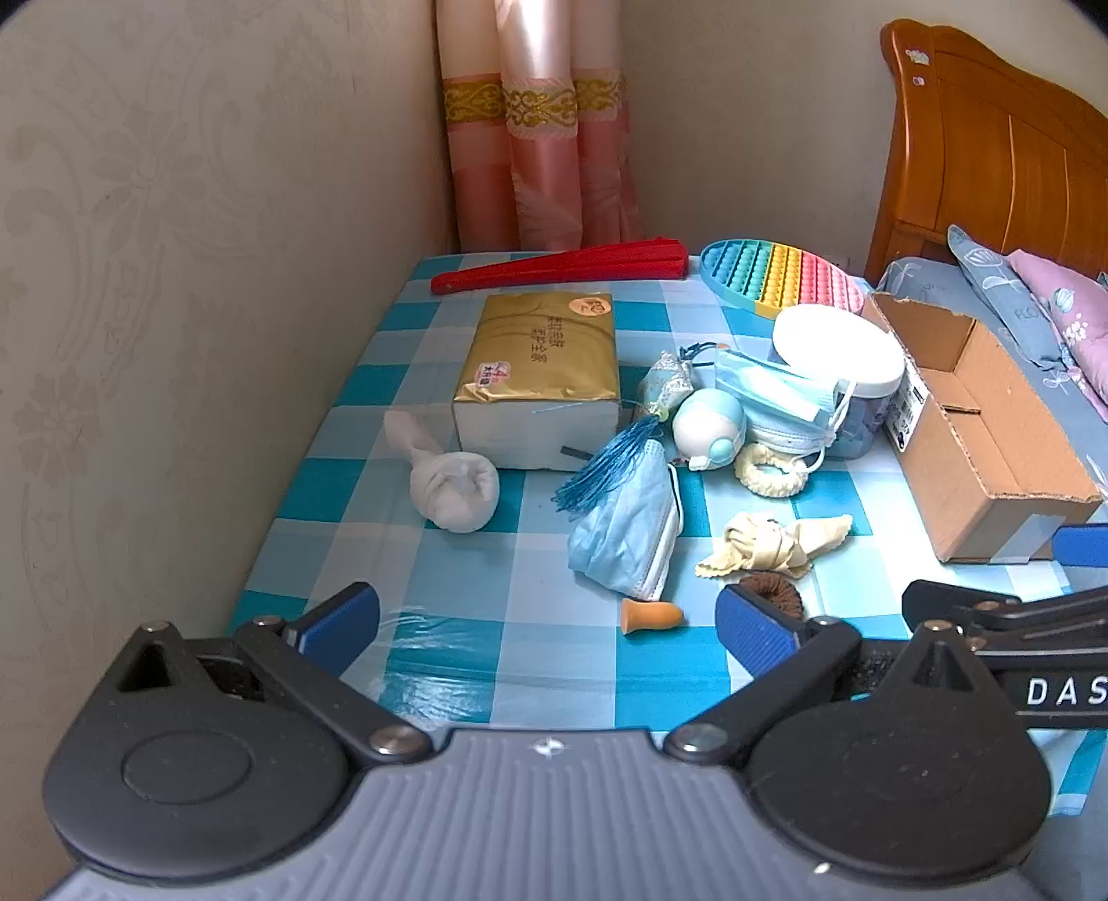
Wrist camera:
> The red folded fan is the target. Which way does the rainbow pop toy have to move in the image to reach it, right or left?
Left.
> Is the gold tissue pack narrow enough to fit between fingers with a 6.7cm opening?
No.
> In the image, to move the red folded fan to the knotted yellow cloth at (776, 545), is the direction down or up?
Down.
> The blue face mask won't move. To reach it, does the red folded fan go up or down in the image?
Down.
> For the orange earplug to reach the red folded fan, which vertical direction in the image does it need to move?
Up.
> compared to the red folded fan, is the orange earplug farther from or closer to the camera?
Closer.
